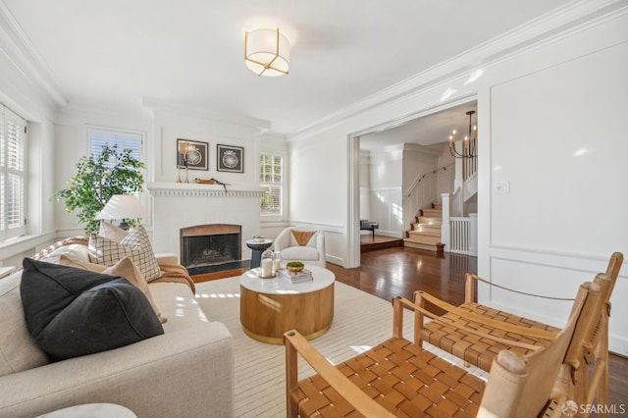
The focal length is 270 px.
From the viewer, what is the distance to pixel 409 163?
7262mm

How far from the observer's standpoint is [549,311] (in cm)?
232

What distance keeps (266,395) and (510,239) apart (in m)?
2.50

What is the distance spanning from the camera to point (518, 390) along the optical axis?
49 centimetres

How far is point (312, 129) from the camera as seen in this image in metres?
5.18

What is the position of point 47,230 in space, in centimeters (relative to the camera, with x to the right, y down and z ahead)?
(-376, 30, 375)

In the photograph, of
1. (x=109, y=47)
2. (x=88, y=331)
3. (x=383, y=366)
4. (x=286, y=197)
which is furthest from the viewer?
(x=286, y=197)

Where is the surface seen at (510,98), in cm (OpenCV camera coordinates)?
(186, -104, 251)

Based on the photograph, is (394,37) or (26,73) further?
(26,73)

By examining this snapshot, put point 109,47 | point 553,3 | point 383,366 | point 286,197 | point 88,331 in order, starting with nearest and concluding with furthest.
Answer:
point 88,331, point 383,366, point 553,3, point 109,47, point 286,197

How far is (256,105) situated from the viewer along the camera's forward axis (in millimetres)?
4172

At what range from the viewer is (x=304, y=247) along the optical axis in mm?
4008

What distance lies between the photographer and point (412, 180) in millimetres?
7355

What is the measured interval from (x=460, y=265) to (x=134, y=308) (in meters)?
5.06

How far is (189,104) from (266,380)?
402 cm

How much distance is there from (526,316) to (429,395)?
2.10 meters

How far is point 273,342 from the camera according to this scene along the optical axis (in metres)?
2.12

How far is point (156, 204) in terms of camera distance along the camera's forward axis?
13.7 ft

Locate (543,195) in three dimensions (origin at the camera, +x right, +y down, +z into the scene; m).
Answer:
(2.01, -0.12, 2.33)

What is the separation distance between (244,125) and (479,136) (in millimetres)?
3744

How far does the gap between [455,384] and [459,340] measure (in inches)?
13.5

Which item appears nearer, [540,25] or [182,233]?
[540,25]

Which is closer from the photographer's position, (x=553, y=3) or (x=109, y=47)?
(x=553, y=3)
